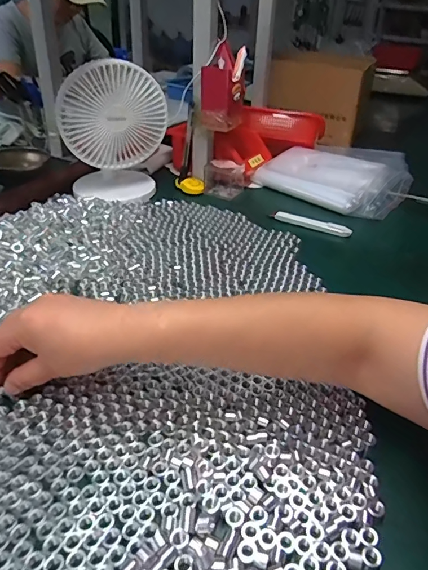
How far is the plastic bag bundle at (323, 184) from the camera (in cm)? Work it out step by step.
Edges: (253, 174), (409, 188)
Physical span ≈ 30.2 cm
Apparent span = √((409 - 253)² + (188 - 174)²) = 157 px
Focal length ≈ 440 px
Depth = focal length × physical span / apparent span = 440 × 30.2 / 157 = 84.6 cm
